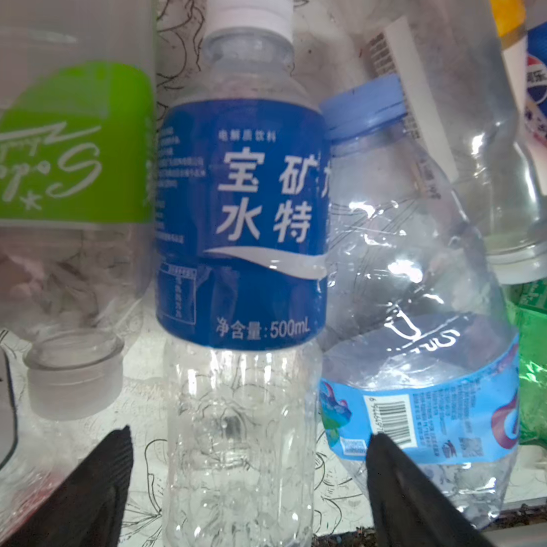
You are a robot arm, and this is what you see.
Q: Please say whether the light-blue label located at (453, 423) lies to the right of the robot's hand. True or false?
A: true
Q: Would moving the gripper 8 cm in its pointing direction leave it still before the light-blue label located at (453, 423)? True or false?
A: false
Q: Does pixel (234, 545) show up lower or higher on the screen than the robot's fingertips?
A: lower
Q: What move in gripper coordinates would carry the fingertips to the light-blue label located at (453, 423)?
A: 9.2 cm to the right, 4.1 cm down and 4.1 cm forward
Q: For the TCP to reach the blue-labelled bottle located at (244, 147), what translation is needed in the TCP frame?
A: 0.2 cm to the left, 7.2 cm up and 3.9 cm forward
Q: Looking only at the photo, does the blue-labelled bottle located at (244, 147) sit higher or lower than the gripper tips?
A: higher
